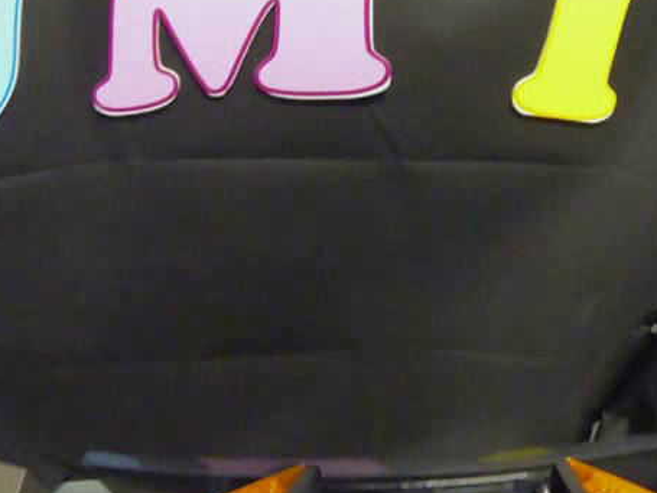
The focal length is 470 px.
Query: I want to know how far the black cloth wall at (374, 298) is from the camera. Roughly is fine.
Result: About 27 in from the camera.
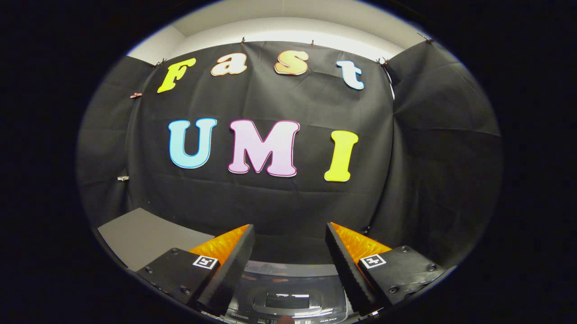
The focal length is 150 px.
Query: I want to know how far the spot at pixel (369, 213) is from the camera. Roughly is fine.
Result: About 33 in from the camera.
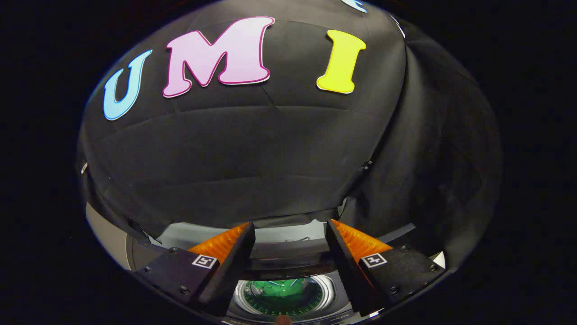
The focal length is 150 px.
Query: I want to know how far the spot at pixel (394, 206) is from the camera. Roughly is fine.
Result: About 24 in from the camera.
